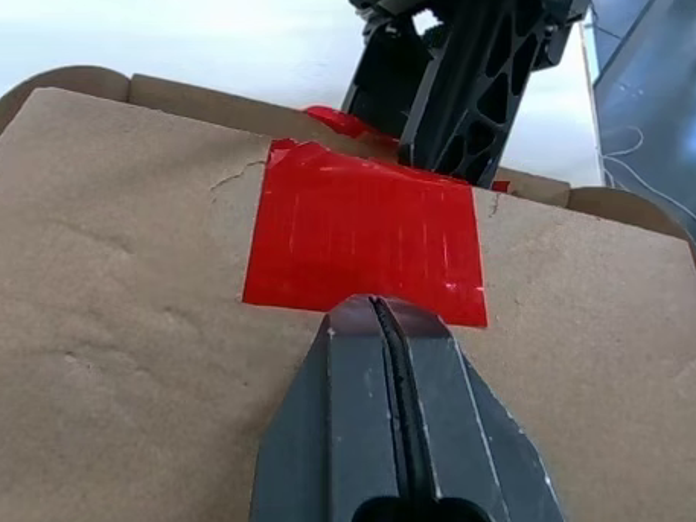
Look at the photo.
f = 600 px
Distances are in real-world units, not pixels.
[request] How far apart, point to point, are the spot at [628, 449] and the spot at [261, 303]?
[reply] 72 millimeters
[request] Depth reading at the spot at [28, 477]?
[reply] 85 millimeters
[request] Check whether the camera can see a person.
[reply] No
